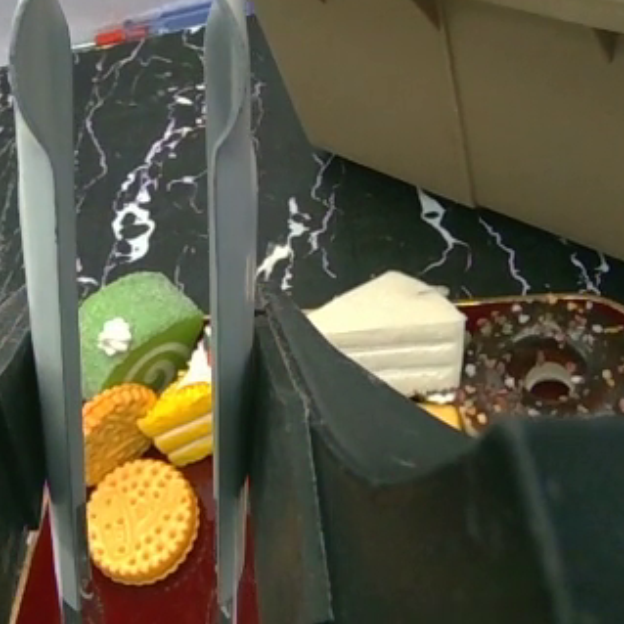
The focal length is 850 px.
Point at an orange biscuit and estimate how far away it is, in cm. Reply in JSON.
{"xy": [141, 503], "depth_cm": 33.9}
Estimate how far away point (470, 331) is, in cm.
33.2
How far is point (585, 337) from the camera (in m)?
0.307
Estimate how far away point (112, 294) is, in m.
0.357
